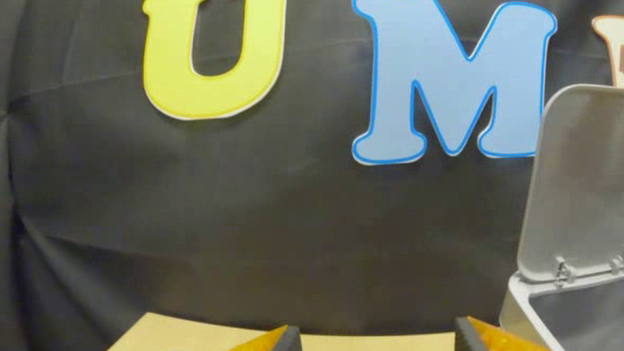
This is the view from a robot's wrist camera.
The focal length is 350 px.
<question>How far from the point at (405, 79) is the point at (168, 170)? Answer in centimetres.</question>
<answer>45.7 cm</answer>
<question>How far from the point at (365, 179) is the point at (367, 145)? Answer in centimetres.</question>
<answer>6.5 cm</answer>
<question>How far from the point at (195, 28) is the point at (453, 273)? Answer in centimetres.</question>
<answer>69.7 cm</answer>
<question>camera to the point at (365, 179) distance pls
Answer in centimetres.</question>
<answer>55.1 cm</answer>
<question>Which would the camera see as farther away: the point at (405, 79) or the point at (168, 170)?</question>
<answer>the point at (168, 170)</answer>
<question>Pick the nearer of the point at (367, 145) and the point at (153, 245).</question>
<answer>the point at (367, 145)</answer>
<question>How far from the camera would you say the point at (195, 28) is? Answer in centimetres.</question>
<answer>55.1 cm</answer>
